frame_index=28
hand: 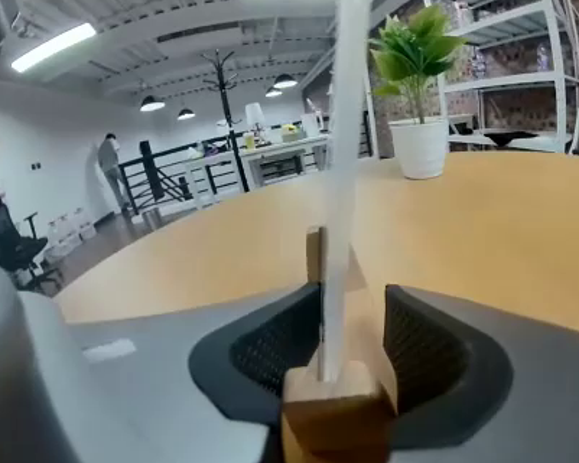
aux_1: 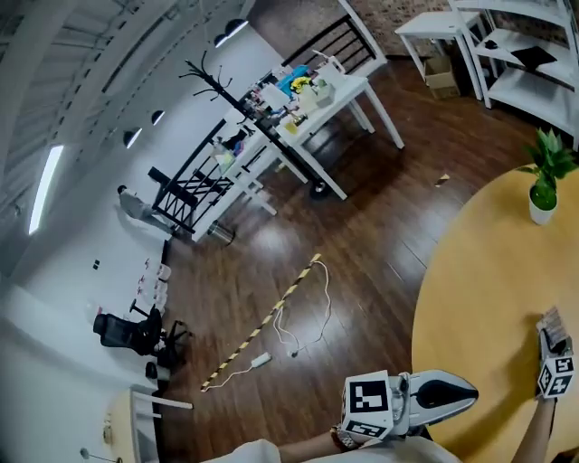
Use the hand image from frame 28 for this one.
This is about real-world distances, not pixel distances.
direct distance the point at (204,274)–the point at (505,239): 322 mm
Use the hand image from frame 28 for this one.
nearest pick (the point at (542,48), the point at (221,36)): the point at (542,48)
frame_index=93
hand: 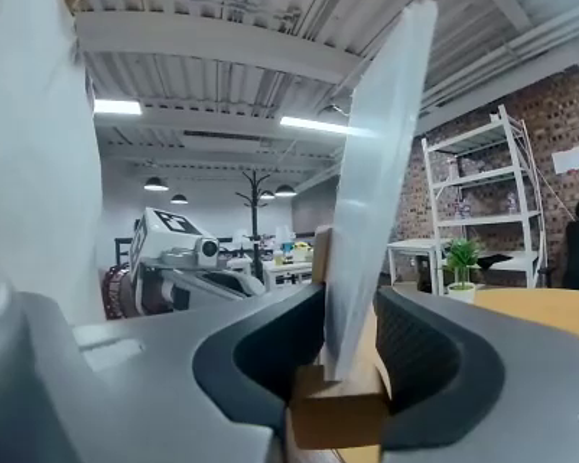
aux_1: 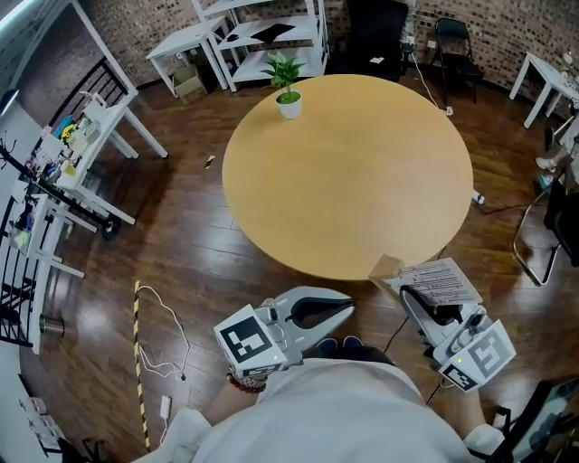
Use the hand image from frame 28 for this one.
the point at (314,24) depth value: 3033 mm
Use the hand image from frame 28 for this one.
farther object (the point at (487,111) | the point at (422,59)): the point at (487,111)
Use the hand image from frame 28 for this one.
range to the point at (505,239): 144 mm
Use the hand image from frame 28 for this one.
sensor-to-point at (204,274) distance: 262 mm
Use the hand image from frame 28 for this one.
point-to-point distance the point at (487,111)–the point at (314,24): 3687 mm
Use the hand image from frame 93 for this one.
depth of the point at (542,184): 1192 mm
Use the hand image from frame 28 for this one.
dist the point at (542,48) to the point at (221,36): 4685 mm
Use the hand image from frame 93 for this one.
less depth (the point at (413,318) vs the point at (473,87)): the point at (413,318)
